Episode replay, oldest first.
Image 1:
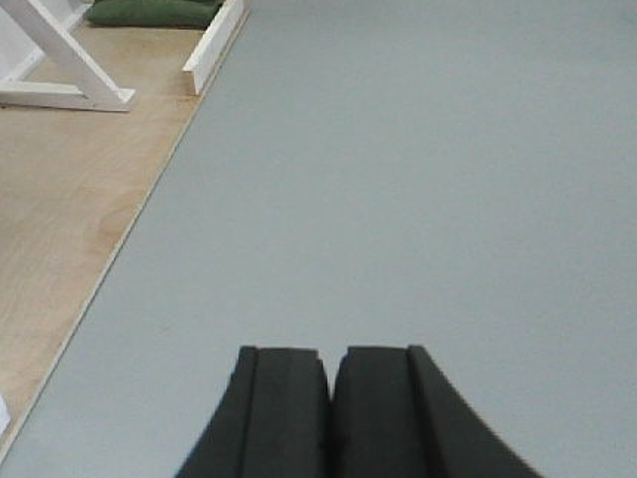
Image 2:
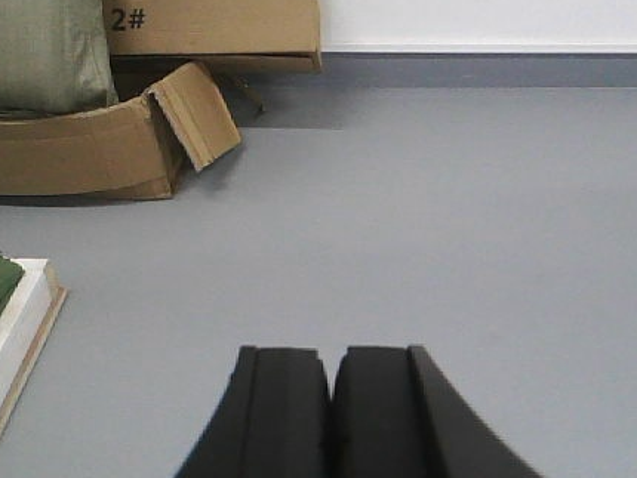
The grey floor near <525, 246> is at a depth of 1.5m.
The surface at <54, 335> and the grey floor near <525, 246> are 0.9m apart.
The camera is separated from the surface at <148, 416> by 1.2m.
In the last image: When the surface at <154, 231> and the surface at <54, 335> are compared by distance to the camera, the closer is the surface at <54, 335>.
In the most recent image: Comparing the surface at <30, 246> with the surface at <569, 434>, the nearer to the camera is the surface at <569, 434>.
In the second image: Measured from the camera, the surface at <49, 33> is 1.4m away.
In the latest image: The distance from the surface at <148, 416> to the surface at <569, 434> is 0.7m.
